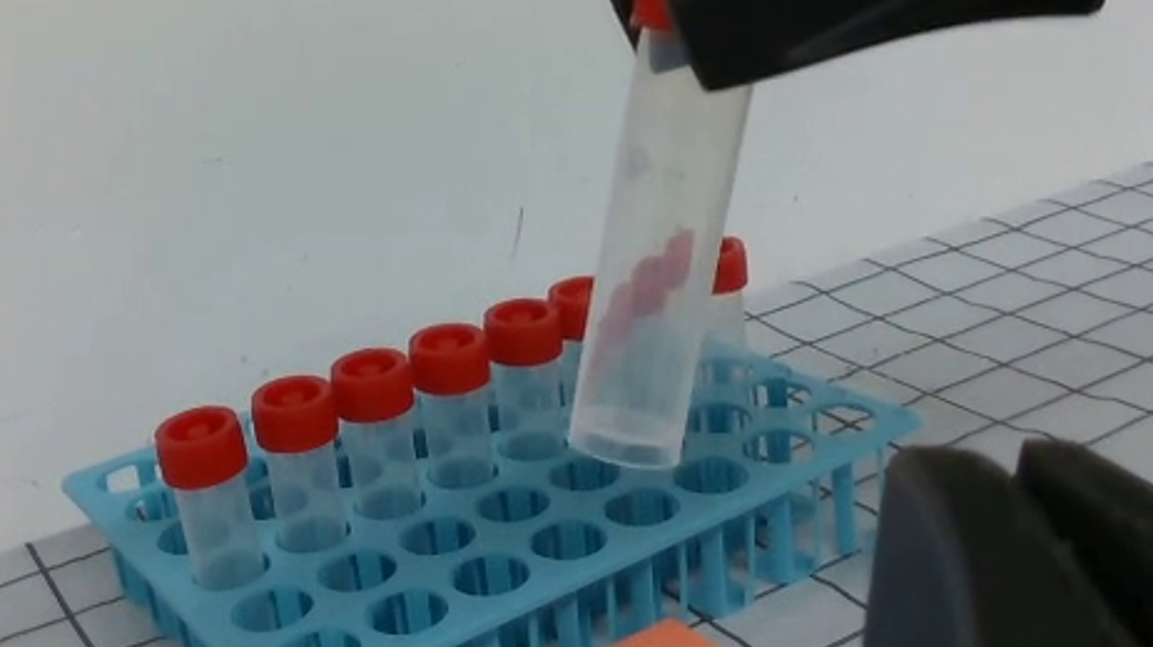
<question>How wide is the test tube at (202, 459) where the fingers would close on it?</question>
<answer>2.4cm</answer>
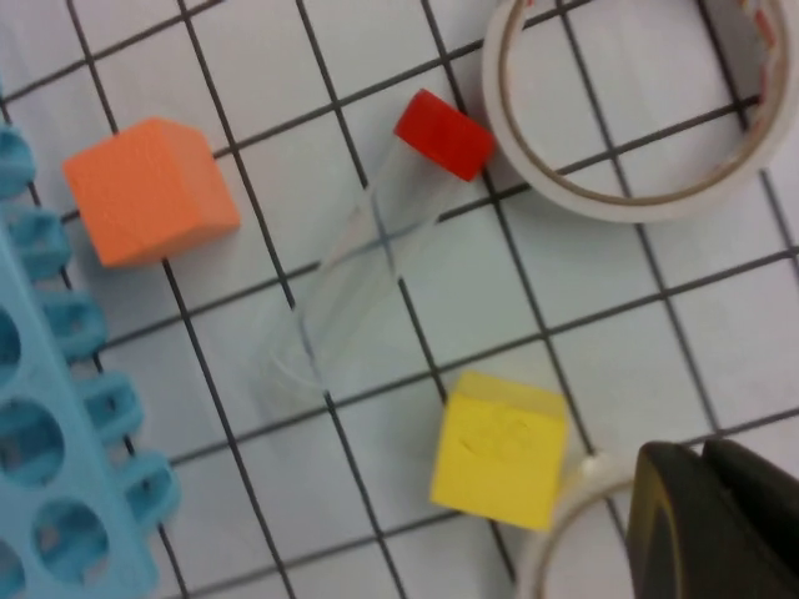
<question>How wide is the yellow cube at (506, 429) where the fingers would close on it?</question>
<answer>3.6cm</answer>
